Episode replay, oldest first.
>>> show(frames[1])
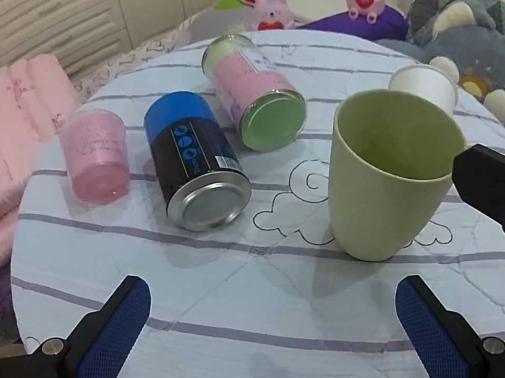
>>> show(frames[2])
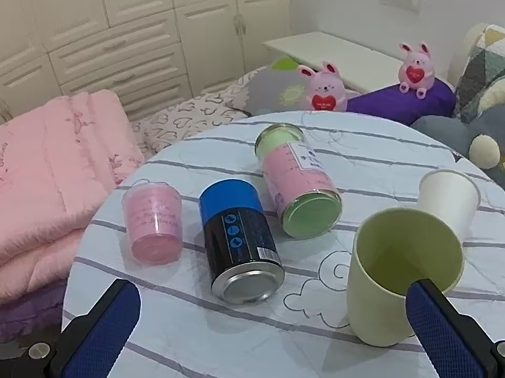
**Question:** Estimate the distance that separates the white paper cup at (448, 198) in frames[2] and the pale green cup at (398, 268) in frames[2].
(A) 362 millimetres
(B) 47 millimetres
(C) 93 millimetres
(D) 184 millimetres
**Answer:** (C)

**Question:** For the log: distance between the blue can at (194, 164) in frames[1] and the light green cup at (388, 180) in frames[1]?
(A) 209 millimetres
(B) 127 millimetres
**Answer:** (B)

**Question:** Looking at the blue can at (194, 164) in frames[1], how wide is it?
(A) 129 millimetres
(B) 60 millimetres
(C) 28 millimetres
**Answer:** (B)

